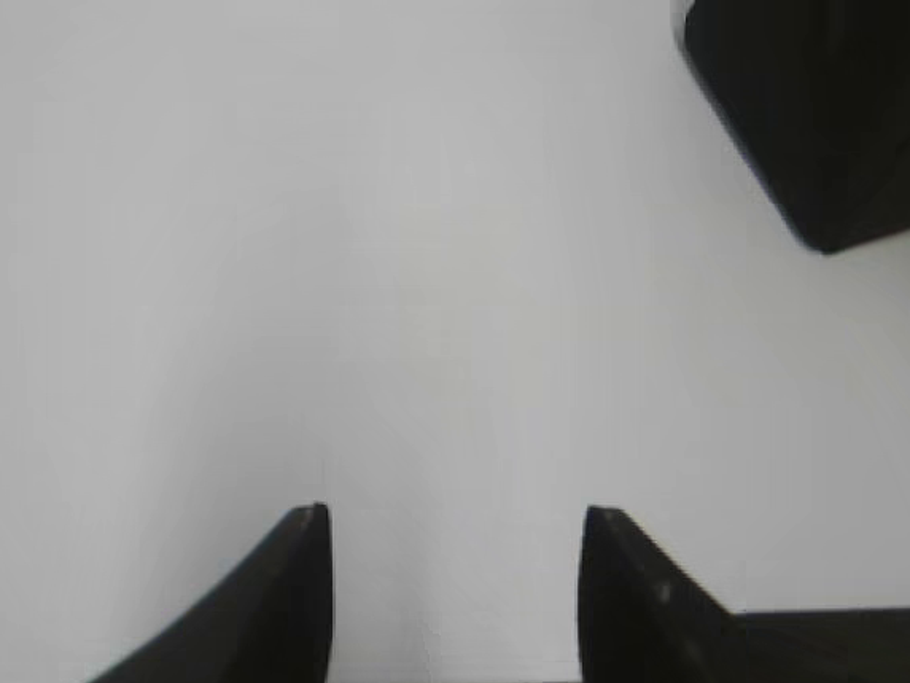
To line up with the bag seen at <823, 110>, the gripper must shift right.
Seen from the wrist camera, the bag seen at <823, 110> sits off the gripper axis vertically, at 5.2 cm up.
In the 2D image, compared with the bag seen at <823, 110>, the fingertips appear lower.
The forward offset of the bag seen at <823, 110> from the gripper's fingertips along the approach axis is 26.3 cm.
